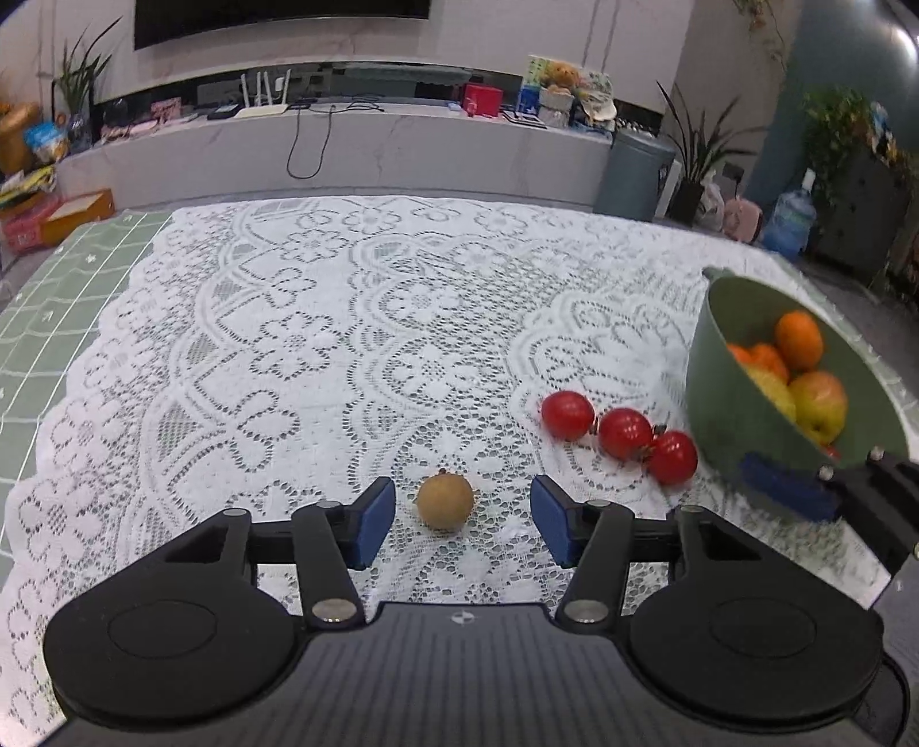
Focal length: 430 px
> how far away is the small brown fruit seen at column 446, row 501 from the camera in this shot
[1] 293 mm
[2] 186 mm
2
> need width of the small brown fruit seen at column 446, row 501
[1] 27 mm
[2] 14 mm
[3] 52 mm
1
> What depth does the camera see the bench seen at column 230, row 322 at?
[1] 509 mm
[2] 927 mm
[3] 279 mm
3
